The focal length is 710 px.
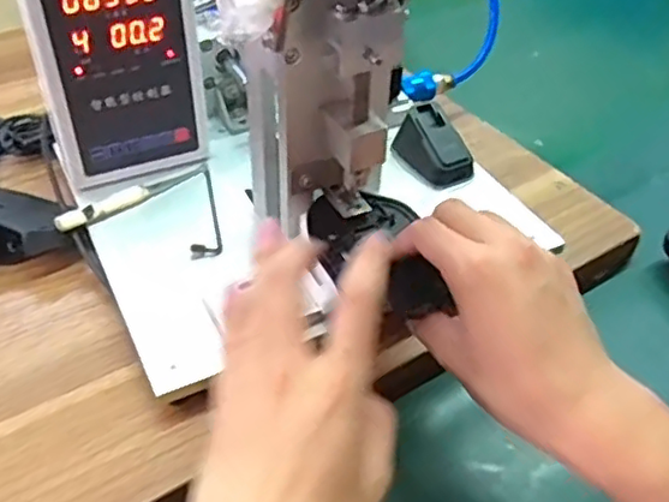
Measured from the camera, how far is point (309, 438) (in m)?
0.29

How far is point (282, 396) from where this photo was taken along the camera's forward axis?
306 millimetres

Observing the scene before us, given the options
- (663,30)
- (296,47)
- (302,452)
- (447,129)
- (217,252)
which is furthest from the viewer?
(663,30)

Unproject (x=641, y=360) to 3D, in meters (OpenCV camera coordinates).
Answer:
(0.224, 0.080, 0.516)

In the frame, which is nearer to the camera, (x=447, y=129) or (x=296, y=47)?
(x=296, y=47)

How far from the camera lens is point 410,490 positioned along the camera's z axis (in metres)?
0.46

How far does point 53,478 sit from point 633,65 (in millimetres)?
1200

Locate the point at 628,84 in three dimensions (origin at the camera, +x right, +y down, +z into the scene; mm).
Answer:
(533, -301, 1283)

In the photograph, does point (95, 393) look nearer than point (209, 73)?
Yes

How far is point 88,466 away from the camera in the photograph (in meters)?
0.40

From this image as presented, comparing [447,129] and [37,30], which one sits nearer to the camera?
[37,30]

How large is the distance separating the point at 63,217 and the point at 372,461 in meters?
0.29

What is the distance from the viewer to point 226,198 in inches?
20.80

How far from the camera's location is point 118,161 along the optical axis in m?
0.53

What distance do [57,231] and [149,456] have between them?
0.18 meters

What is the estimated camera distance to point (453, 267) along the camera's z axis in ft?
1.17

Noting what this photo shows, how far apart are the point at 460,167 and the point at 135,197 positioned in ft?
0.81

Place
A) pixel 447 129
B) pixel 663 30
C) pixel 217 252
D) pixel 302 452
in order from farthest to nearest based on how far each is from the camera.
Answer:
1. pixel 663 30
2. pixel 447 129
3. pixel 217 252
4. pixel 302 452

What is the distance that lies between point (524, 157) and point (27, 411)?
444mm

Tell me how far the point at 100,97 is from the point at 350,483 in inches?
13.00

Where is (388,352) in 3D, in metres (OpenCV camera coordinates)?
(0.034, 0.064, 0.449)

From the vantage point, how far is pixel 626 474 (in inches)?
12.59

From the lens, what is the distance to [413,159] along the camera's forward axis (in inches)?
22.23
